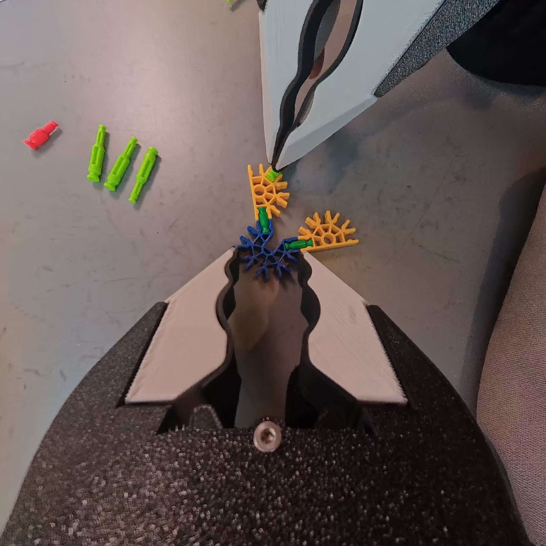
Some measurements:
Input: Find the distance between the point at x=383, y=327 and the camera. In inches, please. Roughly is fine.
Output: 3 in
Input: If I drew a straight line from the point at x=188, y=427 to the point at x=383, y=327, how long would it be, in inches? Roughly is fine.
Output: 3 in
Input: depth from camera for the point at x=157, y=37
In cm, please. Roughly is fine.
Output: 18 cm
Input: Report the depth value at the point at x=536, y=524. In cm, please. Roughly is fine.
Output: 11 cm
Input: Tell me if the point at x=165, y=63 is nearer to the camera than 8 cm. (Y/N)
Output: N
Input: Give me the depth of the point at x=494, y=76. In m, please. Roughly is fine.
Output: 0.20 m
